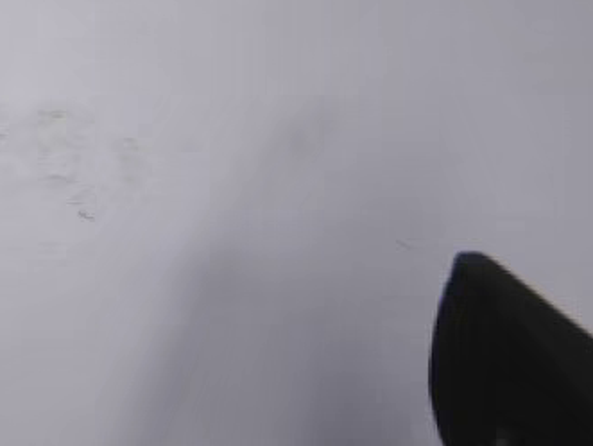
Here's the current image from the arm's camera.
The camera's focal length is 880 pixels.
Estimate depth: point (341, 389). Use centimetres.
I'd say 38.7 centimetres.
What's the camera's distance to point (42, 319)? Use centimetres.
36.0 centimetres.
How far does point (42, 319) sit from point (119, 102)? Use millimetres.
About 95 millimetres, straight-line.
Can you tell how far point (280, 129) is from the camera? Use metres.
I'd say 0.377 metres.
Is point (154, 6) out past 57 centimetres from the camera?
No.
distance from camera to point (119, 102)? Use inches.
The camera is 14.2 inches from point (119, 102).
